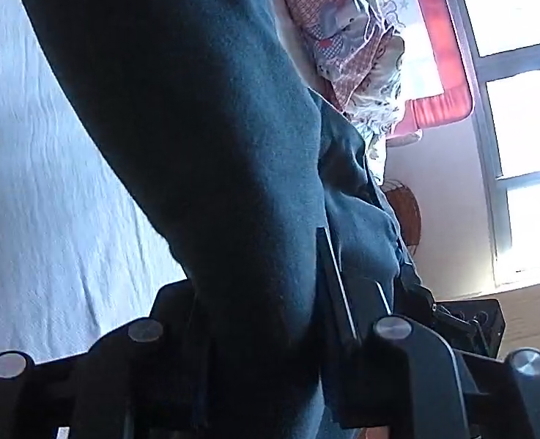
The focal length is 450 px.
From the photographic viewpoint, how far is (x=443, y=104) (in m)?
1.442

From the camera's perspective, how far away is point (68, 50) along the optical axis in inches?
2.92

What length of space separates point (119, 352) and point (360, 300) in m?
0.049

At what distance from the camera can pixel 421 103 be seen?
4.792ft

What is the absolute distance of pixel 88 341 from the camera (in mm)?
299

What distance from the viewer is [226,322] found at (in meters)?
0.090

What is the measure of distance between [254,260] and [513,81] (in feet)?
8.307

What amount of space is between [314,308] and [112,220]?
0.279 metres

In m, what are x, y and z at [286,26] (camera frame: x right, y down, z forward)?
(0.033, -0.362, 0.793)

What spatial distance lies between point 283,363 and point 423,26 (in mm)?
1540

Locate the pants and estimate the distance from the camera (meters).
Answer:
[154, 53], 0.077 meters

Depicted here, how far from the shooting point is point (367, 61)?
0.893 metres

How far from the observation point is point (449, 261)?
2499mm

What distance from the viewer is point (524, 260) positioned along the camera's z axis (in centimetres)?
244.7

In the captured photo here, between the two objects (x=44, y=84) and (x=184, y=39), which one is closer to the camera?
(x=184, y=39)

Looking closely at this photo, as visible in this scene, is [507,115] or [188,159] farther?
[507,115]

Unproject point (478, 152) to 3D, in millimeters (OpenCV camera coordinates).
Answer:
(1136, -326, 2258)

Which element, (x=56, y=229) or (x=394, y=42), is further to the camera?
(x=394, y=42)
